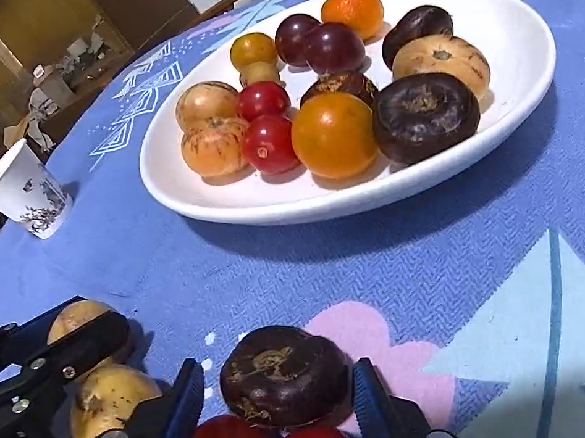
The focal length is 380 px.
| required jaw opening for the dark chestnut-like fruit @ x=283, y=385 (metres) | 0.041 |
